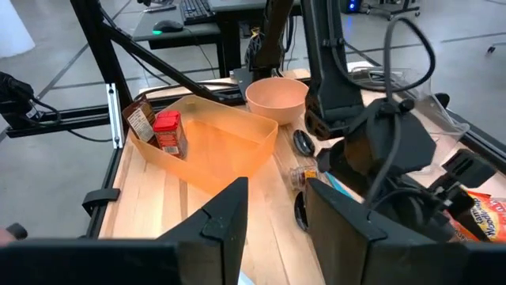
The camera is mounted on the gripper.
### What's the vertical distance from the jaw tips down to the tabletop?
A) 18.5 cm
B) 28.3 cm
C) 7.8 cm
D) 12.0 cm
B) 28.3 cm

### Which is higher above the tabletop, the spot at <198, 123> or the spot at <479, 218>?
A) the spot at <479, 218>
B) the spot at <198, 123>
A) the spot at <479, 218>

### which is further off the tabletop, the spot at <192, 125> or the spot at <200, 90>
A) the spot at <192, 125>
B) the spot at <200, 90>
B) the spot at <200, 90>

